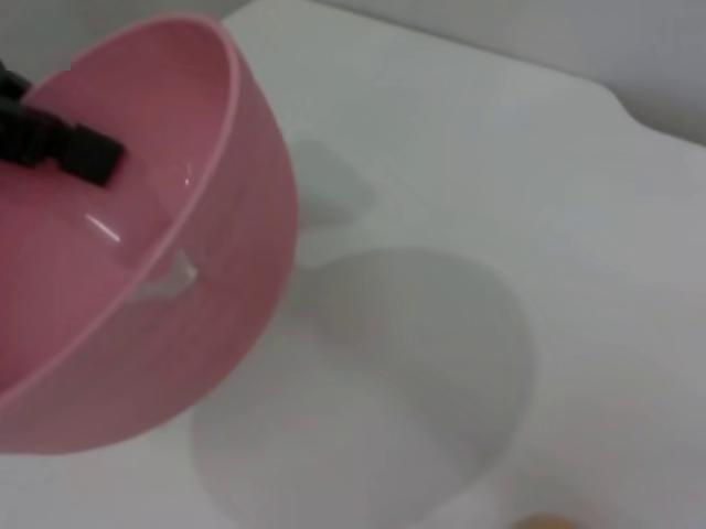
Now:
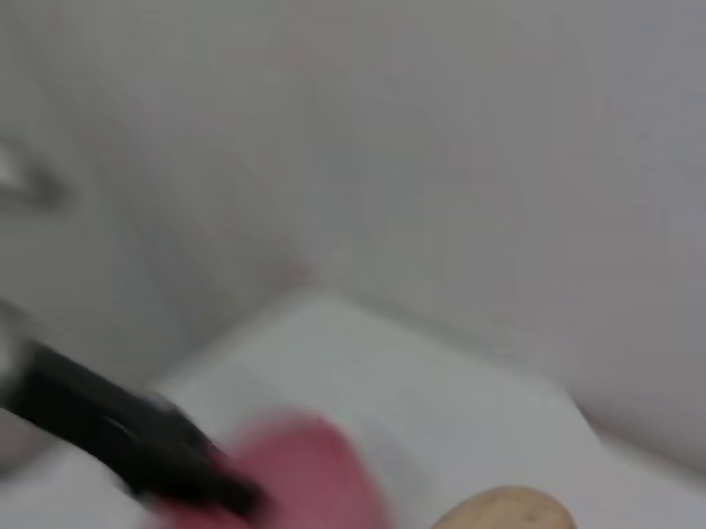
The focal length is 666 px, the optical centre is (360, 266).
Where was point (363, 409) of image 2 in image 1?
[326, 107]
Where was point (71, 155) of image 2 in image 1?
out of view
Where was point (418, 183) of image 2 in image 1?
out of view
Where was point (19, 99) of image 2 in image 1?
out of view
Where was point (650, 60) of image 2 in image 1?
out of view
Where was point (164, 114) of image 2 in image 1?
out of view
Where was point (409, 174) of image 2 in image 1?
out of view
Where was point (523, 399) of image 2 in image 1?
[531, 80]
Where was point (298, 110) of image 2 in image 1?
out of view
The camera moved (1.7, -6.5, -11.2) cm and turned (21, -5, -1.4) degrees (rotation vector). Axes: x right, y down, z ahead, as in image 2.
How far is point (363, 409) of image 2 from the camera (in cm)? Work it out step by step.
In image 1: (326, 107)
Lens distortion: small
Corrected for the turn = (326, 107) rotated by (-21, 5, 1.4) degrees = (386, 355)
Shift in y = 355 − 409 = -54 px
Pixels from centre = 355 − 266 = 89 px
Depth = (focal length × move down − pixels from centre × move ahead) ÷ shift = (666 × (-6.5) − 89 × (-11.2)) ÷ (-54) = (-4329 − (-996.8)) ÷ (-54) = -3332.2 ÷ (-54) = 61.7 cm
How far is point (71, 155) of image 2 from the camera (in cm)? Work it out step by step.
In image 1: out of view, so can't triangulate
Depth by eye ≈ 110.5 cm
